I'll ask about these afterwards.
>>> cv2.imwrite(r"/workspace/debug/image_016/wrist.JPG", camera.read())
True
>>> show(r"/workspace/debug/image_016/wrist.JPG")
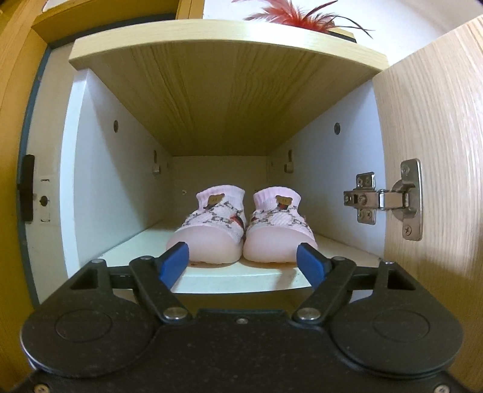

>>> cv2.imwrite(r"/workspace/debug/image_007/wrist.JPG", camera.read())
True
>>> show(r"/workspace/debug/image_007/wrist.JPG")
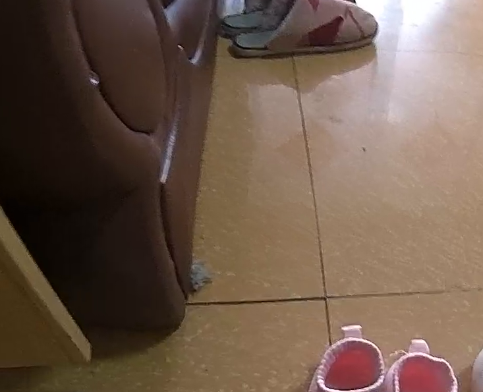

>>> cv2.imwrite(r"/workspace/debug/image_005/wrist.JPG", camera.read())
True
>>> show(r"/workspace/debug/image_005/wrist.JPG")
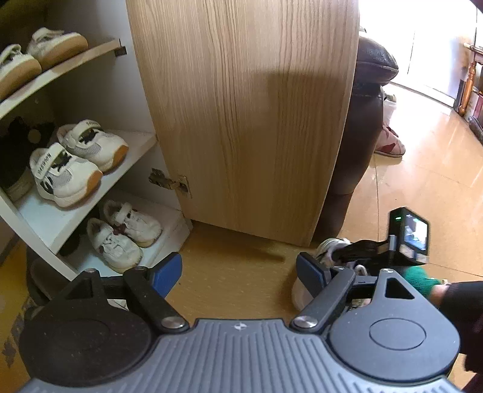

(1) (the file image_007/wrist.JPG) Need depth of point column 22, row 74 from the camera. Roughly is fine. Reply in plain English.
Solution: Looks like 22 cm.
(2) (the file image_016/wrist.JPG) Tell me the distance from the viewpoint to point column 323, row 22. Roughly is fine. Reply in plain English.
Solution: Approximately 17 cm.
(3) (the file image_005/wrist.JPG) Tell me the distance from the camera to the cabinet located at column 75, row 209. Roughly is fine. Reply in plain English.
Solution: Estimated at 24 cm.
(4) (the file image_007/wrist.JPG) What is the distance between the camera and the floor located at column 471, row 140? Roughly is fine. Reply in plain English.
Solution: Its depth is about 62 cm.
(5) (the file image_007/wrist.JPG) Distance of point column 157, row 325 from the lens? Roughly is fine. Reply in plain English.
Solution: 43 cm, roughly.
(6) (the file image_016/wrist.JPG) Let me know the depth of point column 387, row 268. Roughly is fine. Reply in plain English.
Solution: Point column 387, row 268 sits about 8 cm away.
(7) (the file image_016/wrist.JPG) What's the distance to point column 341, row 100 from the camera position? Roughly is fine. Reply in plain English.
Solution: Its depth is about 20 cm.
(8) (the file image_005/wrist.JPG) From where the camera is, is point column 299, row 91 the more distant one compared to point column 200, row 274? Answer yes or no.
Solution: no
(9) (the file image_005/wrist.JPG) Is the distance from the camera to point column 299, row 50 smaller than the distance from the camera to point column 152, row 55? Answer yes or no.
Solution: yes
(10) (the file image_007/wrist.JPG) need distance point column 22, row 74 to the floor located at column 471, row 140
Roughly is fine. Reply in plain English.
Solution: Around 57 cm, point to point.
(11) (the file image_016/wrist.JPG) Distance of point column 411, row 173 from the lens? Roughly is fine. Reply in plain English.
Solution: I'd say 13 cm.
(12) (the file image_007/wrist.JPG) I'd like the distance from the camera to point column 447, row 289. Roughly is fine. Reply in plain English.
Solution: About 45 cm.
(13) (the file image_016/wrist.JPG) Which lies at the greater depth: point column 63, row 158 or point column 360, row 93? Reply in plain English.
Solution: Point column 360, row 93 sits farther back.
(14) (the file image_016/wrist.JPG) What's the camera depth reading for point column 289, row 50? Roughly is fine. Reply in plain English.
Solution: Point column 289, row 50 sits about 13 cm away.
